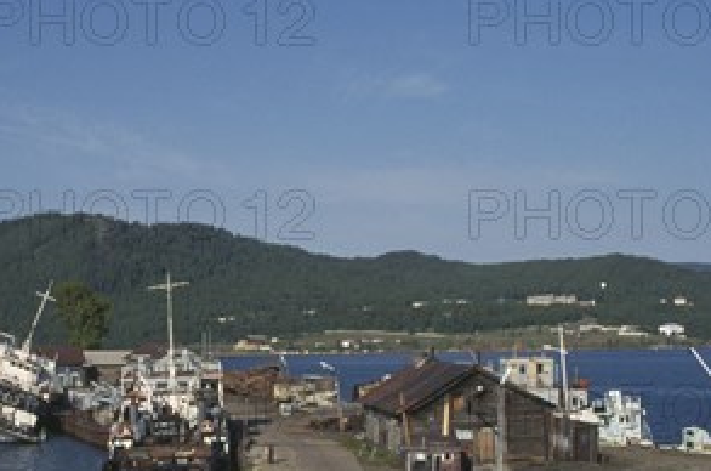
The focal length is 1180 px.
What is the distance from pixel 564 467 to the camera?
50.3m

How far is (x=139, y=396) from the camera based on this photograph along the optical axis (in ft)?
234

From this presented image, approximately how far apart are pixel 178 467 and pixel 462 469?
13.7 meters

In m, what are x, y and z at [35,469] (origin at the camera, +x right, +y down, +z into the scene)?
(-19.50, 14.34, 69.68)

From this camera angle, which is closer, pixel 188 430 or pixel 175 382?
pixel 188 430

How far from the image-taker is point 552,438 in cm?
5295

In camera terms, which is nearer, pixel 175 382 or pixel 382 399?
pixel 382 399

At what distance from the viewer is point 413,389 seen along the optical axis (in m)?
55.0

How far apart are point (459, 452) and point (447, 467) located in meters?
1.41

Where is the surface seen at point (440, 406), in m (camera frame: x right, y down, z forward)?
(3.69, 7.57, 52.27)

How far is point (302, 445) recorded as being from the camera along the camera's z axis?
62.3 meters

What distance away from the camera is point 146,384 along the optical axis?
2852 inches

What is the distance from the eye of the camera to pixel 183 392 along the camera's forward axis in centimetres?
7237

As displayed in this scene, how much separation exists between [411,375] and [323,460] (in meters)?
8.15

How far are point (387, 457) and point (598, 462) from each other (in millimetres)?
9201

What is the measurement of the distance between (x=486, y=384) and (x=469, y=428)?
2087 mm

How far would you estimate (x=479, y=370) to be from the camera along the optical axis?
170ft

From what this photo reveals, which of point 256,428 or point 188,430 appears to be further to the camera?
point 256,428

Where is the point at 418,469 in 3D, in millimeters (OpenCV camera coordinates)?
(2151, 8117, 40839)

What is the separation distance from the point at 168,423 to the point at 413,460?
22.5 metres

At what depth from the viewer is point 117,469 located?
50637 millimetres
